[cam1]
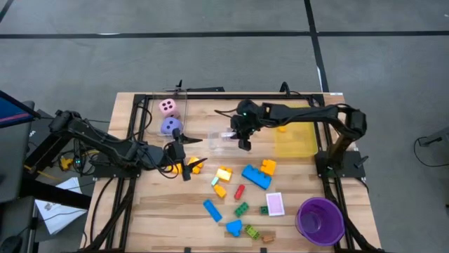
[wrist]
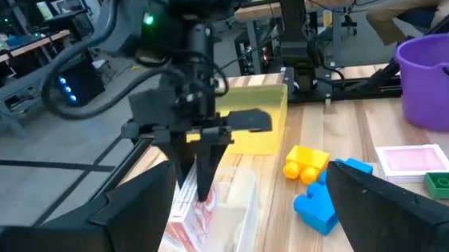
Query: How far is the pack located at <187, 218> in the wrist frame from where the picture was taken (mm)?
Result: 274
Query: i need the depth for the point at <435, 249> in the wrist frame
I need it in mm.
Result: 56
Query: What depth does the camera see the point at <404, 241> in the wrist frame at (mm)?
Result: 65
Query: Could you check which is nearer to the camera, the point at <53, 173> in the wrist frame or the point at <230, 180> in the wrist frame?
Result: point at <230, 180> in the wrist frame
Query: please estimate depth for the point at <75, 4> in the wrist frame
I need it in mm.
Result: 4273
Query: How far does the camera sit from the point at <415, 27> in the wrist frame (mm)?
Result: 2057
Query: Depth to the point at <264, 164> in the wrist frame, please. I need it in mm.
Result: 495
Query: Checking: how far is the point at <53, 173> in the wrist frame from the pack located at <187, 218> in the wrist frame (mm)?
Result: 2461
